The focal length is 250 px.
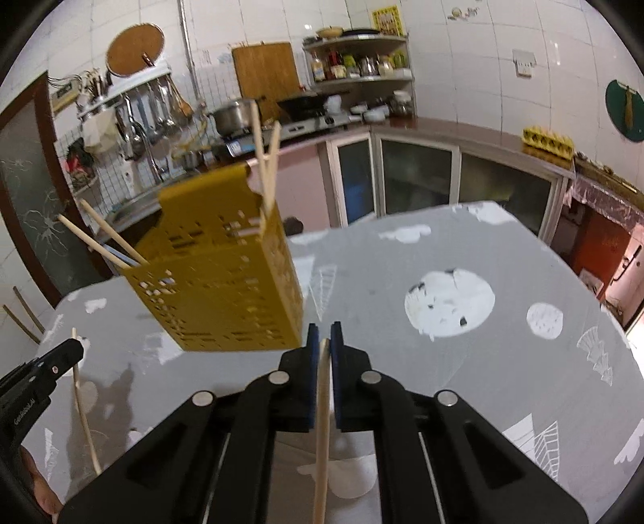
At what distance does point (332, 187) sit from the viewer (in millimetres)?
1317

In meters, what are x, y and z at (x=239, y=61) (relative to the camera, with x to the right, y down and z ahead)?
(-0.520, -1.264, 1.097)

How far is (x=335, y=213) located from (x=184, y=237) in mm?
1233

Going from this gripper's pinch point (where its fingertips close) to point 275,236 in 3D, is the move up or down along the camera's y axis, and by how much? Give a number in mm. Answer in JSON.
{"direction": "up", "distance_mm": 60}

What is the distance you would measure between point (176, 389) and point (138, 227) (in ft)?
3.07

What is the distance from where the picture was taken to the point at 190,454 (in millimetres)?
42

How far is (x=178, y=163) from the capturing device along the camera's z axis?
1171mm

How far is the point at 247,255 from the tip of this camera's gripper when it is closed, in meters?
0.08

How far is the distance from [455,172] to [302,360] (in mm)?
1200

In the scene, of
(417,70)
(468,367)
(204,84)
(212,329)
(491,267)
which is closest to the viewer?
(468,367)

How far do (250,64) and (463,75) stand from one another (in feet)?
4.45

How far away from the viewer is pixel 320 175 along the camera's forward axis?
1.28m

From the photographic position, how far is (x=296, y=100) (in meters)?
1.13

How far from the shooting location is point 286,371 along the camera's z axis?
0.281 feet

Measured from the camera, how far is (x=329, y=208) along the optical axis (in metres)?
1.43

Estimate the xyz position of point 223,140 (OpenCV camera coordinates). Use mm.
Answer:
(-496, -622, 1063)

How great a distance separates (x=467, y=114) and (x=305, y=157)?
1121 millimetres

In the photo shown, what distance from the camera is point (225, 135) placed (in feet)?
3.47

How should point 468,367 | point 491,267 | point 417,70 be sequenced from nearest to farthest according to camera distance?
1. point 468,367
2. point 491,267
3. point 417,70

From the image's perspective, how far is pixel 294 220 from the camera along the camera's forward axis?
1.31 meters

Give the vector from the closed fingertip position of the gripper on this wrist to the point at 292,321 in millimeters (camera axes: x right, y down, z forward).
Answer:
(-29, 16, 95)

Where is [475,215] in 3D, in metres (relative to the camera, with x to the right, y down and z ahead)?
(0.264, -0.085, 0.367)

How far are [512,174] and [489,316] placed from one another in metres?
0.96

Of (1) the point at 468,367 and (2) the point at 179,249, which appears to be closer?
(1) the point at 468,367

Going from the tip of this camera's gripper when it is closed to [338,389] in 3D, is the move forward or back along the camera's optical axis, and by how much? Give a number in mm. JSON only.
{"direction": "back", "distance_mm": 52}

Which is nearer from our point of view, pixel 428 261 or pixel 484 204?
pixel 428 261

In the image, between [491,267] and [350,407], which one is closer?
[350,407]
